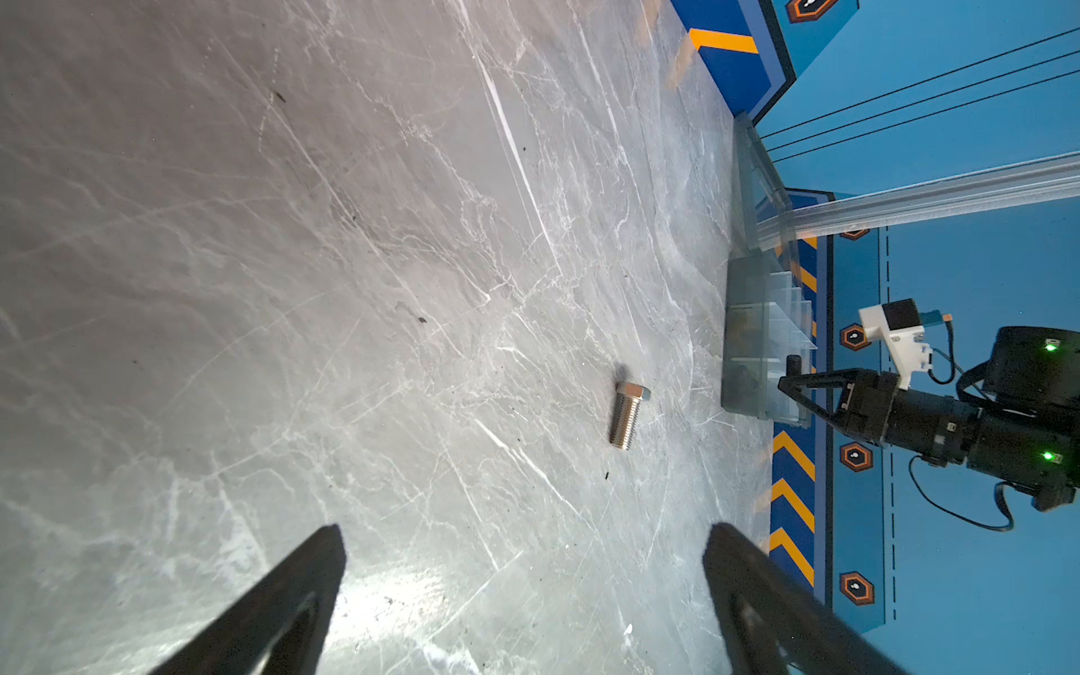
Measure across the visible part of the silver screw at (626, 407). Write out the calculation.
Real size ≈ 5.0 cm
Edge pixels: (611, 443), (637, 384)
Apparent size = √((637 − 611)² + (443 − 384)²) = 64 px
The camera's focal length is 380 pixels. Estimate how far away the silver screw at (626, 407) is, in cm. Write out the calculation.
Distance = focal length × real size / apparent size = 380 × 5.0 / 64 = 29.7 cm
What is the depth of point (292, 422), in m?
0.153
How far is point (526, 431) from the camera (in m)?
0.243
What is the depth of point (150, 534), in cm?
12.4
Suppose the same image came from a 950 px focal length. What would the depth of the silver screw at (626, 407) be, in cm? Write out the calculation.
Distance = focal length × real size / apparent size = 950 × 5.0 / 64 = 74.2 cm
